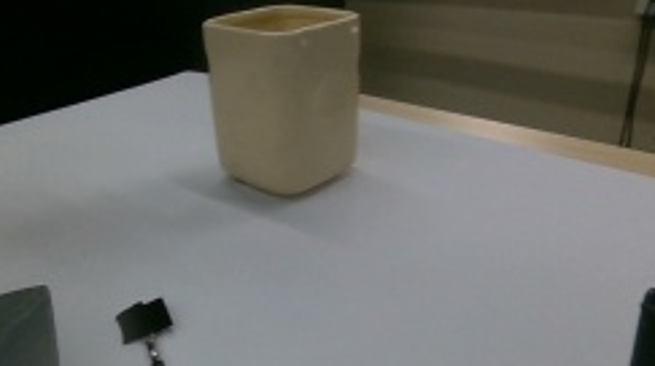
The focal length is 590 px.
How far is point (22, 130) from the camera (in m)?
0.558
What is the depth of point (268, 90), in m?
0.354
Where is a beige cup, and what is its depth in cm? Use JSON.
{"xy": [281, 49], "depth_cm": 33.9}
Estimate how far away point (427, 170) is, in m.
0.424
